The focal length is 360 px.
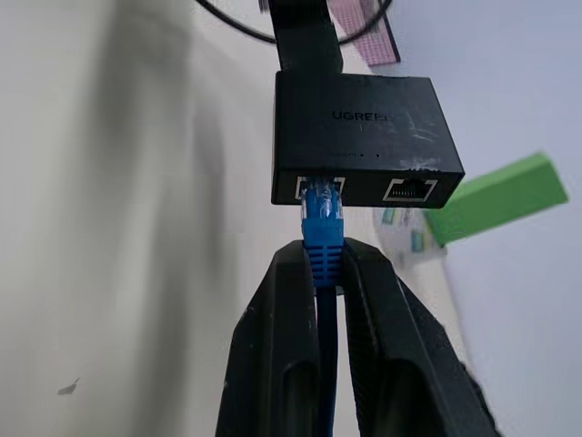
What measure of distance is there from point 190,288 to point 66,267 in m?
0.057

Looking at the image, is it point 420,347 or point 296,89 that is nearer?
point 420,347

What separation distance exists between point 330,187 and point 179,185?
113 mm

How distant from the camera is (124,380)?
0.130m

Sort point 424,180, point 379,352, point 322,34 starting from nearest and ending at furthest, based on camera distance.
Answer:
point 379,352 < point 424,180 < point 322,34

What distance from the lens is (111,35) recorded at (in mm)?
189

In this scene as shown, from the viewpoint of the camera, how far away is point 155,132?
191 mm

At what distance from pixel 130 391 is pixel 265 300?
0.091 meters

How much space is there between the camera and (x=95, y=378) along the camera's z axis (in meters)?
0.122

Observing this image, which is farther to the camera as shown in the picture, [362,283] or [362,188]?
[362,188]

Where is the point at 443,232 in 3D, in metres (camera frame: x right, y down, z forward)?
(0.209, 0.019, 0.476)

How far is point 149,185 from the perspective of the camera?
0.174m

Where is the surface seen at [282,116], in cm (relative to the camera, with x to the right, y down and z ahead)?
(-0.1, -3.2, 11.2)

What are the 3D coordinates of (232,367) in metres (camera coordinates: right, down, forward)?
(-0.009, 0.026, 0.062)

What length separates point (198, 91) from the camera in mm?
238

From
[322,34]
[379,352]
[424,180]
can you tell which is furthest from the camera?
[322,34]

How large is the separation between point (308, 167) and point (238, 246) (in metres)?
0.122

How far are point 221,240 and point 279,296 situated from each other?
13.8 cm

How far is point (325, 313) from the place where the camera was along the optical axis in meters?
0.091

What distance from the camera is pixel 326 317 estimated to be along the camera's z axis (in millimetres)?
91

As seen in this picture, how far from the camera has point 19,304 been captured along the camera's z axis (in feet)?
0.368

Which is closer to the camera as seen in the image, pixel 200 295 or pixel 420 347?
pixel 420 347
